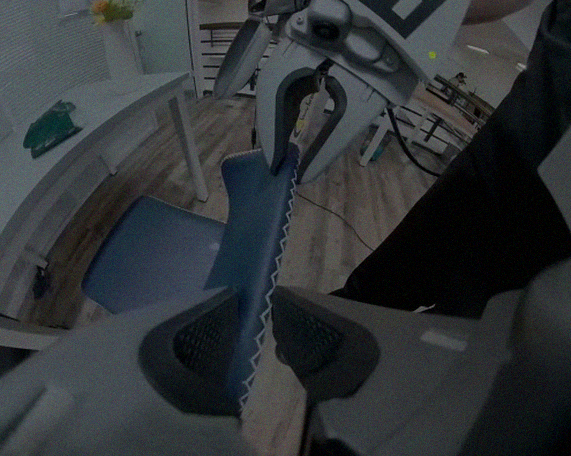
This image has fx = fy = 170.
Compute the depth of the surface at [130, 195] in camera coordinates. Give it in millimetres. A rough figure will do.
roughly 939 mm
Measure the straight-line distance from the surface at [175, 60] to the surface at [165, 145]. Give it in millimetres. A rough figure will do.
roughly 1285 mm
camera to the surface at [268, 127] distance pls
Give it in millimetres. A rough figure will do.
roughly 131 mm
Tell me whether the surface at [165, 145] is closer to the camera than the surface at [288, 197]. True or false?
false
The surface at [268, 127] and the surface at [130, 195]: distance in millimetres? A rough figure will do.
roughly 1368 mm
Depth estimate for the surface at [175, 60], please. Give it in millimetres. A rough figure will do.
roughly 1234 mm
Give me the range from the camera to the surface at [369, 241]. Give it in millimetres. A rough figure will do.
roughly 1129 mm
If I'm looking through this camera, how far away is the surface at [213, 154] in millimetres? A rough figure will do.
roughly 1271 mm
